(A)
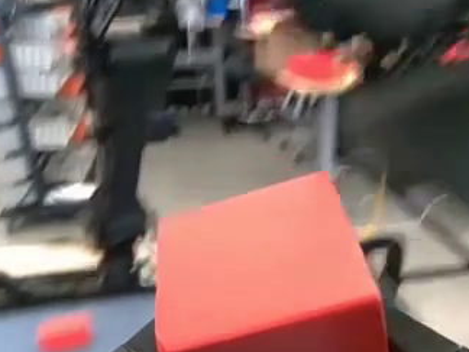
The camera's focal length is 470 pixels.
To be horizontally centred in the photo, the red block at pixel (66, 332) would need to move right.
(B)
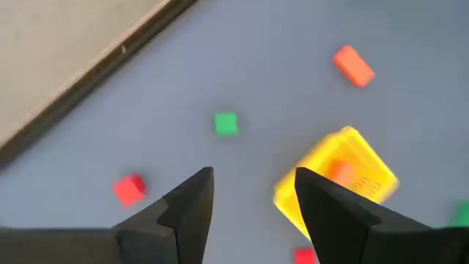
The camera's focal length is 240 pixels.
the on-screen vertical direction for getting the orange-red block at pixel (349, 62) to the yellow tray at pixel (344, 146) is down
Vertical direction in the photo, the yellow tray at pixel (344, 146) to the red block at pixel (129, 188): down.
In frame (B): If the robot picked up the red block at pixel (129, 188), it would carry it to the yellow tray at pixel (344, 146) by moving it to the right in the frame.
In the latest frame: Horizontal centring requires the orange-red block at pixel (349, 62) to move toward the left.
